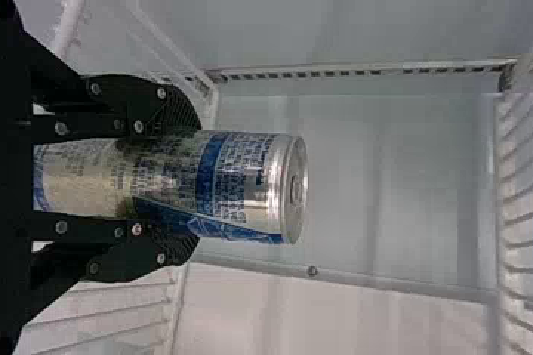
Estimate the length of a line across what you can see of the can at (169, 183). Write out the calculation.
Actual size ≈ 4.7 cm
Opposite edges: (168, 223), (172, 135)
Size in the image = √((172 − 168)² + (223 − 135)²) = 88 px
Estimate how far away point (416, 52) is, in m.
0.263
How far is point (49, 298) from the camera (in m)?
0.110
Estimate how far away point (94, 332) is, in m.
0.244
